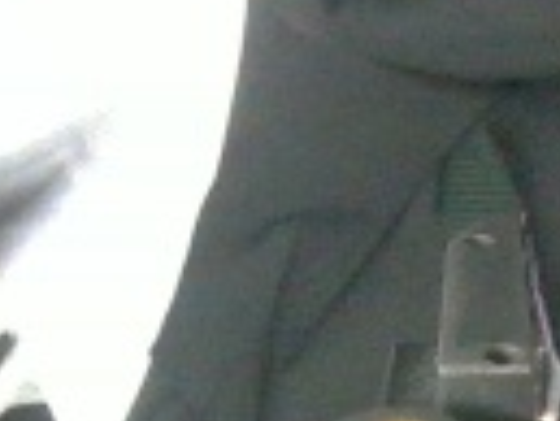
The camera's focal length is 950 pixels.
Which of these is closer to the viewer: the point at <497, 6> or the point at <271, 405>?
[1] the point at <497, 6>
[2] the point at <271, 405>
1
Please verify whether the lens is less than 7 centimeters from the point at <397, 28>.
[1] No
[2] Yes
1
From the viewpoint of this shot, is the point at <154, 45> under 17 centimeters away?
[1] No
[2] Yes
1
